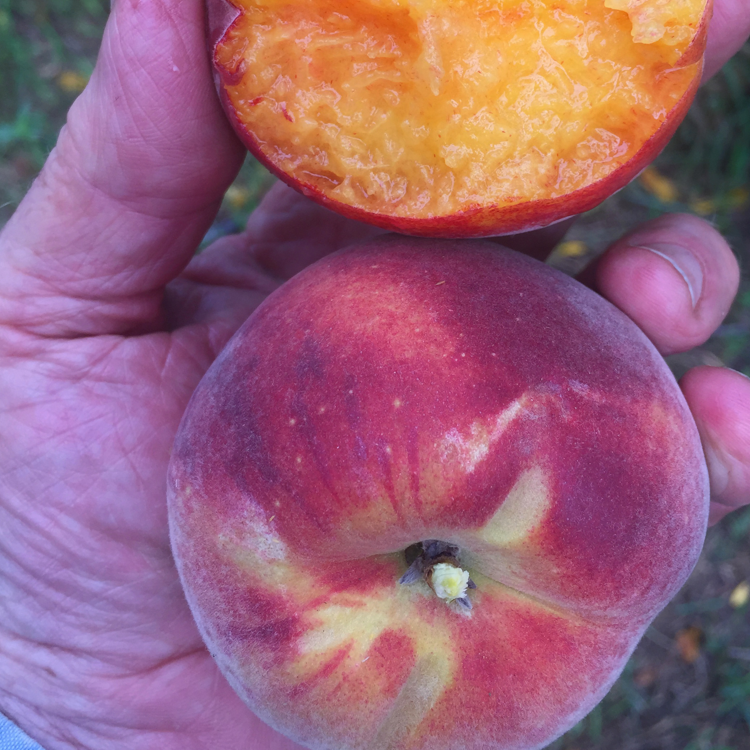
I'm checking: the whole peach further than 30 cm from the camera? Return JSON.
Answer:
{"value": false}
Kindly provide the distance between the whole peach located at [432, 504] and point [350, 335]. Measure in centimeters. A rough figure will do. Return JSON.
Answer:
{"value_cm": 3}
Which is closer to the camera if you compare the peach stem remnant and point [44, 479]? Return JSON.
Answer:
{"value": "peach stem remnant"}
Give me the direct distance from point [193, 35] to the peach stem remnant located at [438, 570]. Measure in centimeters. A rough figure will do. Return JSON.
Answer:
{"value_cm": 10}
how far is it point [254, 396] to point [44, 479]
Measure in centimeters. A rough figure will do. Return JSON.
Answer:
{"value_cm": 7}
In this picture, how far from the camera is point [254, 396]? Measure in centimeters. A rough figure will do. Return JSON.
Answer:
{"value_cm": 21}
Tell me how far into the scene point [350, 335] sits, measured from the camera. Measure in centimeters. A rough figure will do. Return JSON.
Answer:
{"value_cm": 21}
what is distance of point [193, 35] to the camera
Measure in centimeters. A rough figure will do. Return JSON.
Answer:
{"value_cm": 24}
